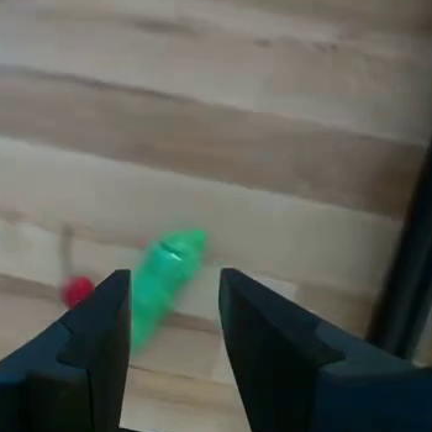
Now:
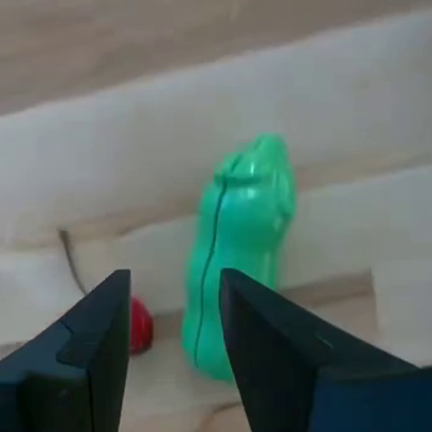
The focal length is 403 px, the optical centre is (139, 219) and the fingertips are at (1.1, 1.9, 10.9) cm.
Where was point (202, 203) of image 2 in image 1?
[149, 248]
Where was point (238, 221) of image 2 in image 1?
[163, 270]
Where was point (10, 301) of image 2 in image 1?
[21, 252]
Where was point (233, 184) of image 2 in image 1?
[168, 249]
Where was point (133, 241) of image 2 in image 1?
[106, 250]
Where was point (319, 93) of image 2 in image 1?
[233, 217]
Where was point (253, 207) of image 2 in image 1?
[169, 265]
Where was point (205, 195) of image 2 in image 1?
[152, 245]
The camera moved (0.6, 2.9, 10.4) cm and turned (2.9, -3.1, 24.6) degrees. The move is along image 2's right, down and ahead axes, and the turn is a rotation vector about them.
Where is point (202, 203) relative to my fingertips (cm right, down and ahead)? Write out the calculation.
Same point in image 1: (149, 248)
Lens distortion: small
Corrected for the turn = (149, 248) rotated by (-2.9, 3.1, -24.6) degrees = (186, 257)
Shift in y = 257 − 203 = 54 px
Pixels from centre = 257 − 219 = 38 px
Depth = (focal length × move down − pixels from centre × move ahead) / shift = (403 × 2.9 − 38 × 10.4) / 54 = (1168.7 − 395.2) / 54 = 773.5 / 54 = 14.3 cm
Right of the camera = (x − centre x) × depth / focal length = (202 − 139) × 14.3 / 403 = 2.2 cm
Down from the camera = (y − centre y) × depth / focal length = (203 − 219) × 14.3 / 403 = -0.6 cm
Offset = (right, down, depth) − fingertips = (2.2, -0.6, 14.3) − (1.1, 1.9, 10.9) = (1.1, -2.5, 3.4) cm
Between the fingers? no
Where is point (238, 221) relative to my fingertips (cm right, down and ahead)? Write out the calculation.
Same point in image 1: (163, 270)
Lens distortion: small
Corrected for the turn = (163, 270) rotated by (-2.9, 3.1, -24.6) degrees = (208, 271)
Shift in y = 271 − 221 = 50 px
Pixels from centre = 271 − 219 = 52 px
Depth = (focal length × move down − pixels from centre × move ahead) / shift = (403 × 2.9 − 52 × 10.4) / 50 = (1168.7 − 540.8) / 50 = 627.9 / 50 = 12.6 cm
Right of the camera = (x − centre x) × depth / focal length = (238 − 139) × 12.6 / 403 = 3.1 cm
Down from the camera = (y − centre y) × depth / focal length = (221 − 219) × 12.6 / 403 = 0.1 cm
Offset = (right, down, depth) − fingertips = (3.1, 0.1, 12.6) − (1.1, 1.9, 10.9) = (2.0, -1.8, 1.7) cm
Between the fingers? no
